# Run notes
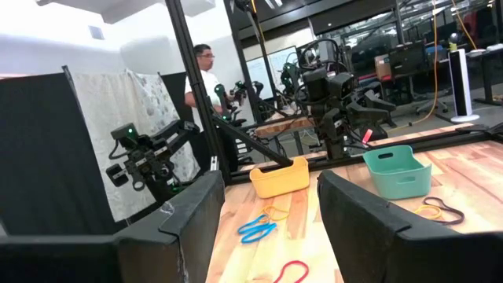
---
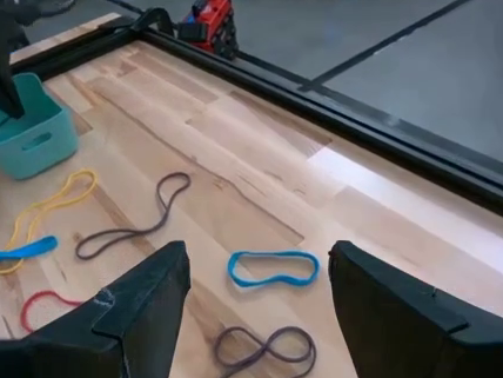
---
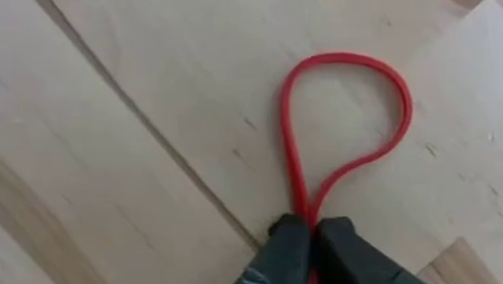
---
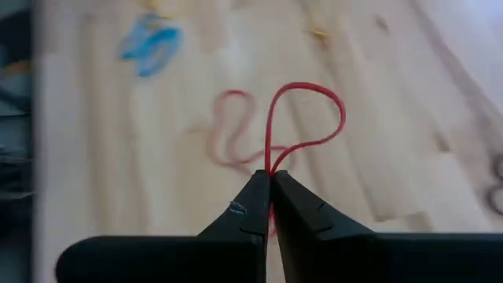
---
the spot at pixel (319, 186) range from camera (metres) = 0.25
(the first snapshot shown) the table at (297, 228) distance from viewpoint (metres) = 0.49
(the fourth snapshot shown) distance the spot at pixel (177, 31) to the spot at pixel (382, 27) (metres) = 0.25
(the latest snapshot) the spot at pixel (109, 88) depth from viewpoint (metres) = 0.33
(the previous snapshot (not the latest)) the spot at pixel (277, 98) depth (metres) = 0.09
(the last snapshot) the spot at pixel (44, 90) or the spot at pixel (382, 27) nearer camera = spot at pixel (382, 27)
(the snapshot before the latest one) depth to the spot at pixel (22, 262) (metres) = 0.09
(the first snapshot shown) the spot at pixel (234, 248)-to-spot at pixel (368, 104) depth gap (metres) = 0.08
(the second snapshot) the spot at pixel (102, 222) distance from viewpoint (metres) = 0.36
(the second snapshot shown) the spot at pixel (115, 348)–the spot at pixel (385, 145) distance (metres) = 0.37
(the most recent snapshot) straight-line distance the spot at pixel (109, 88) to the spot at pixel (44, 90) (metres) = 0.11
